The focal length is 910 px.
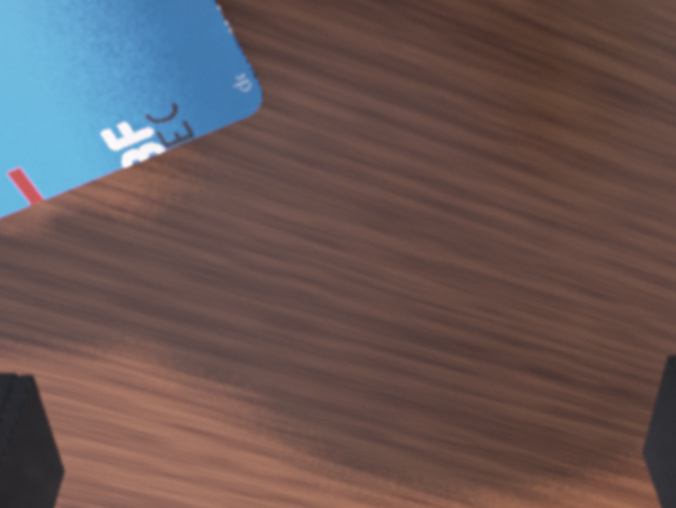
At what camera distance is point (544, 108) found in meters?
0.12

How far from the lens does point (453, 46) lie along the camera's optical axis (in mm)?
112

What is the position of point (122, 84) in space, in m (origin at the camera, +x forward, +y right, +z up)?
(0.113, -0.027, 0.021)

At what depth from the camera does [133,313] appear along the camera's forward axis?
0.446 ft

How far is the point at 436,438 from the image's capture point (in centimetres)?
15.3

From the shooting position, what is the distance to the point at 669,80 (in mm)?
114

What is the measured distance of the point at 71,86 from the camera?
114 millimetres

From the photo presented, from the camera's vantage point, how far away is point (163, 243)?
0.13m

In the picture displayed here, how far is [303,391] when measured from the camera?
14.6 centimetres

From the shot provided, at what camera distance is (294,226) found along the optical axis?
5.00 inches
